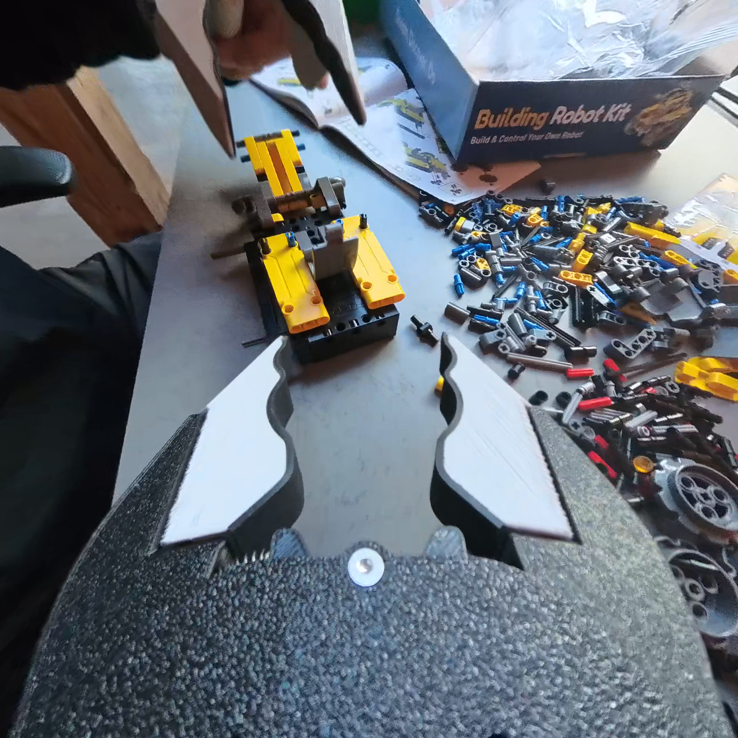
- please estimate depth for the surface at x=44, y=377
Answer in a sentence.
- The camera is separated from the surface at x=44, y=377 by 0.191 m.
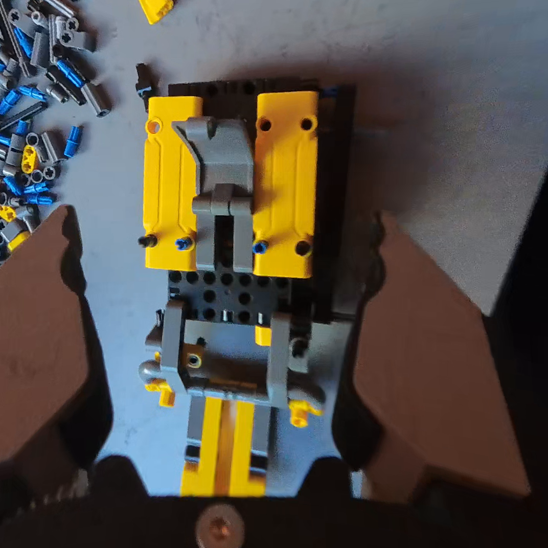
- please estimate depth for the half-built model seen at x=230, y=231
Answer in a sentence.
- The camera is separated from the half-built model seen at x=230, y=231 by 0.173 m.
